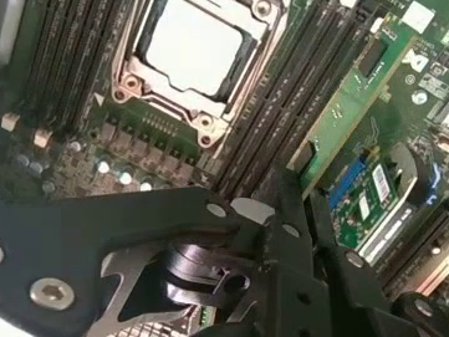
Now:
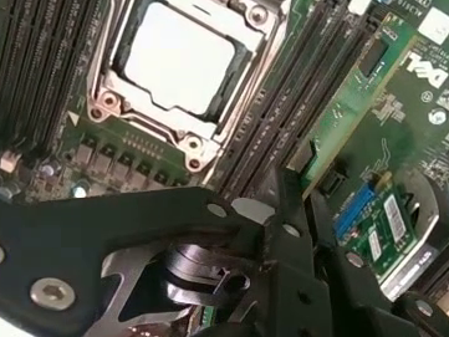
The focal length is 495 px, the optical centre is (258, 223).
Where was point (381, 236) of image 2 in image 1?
[369, 199]
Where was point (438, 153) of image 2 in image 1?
[421, 130]
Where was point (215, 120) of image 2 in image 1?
[225, 100]
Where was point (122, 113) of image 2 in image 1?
[142, 95]
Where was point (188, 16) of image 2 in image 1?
[202, 9]
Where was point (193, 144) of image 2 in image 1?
[205, 122]
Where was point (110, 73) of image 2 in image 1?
[132, 59]
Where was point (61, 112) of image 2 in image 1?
[88, 94]
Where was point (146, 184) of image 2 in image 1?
[162, 159]
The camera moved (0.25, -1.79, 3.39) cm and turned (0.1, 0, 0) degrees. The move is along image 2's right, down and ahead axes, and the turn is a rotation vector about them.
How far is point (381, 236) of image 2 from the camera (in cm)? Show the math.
Match in image 1: (369, 199)
Lens distortion: small
Without the rotation = (369, 199) rotated by (-0.1, 0, 0) degrees = (369, 200)
Disparity in y = 200 - 236 = -36 px
Pixels from centre = 200 - 223 = -23 px
Depth = (focal length · move down - pixels from centre · move ahead) / disparity = (495 · (-1.79) - (-23) · 3.39) / (-36) = (-886.05 - (-77.97)) / (-36) = -808.08 / (-36) = 22.4 cm
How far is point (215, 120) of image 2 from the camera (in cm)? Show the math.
Match in image 1: (225, 100)
Lens distortion: small
Without the rotation = (225, 100) rotated by (-0.1, 0, 0) degrees = (225, 101)
Disparity in y = 101 - 120 = -19 px
Pixels from centre = 101 - 223 = -122 px
Depth = (focal length · move down - pixels from centre · move ahead) / disparity = (495 · (-1.79) - (-122) · 3.39) / (-19) = (-886.05 - (-413.58)) / (-19) = -472.47 / (-19) = 24.9 cm
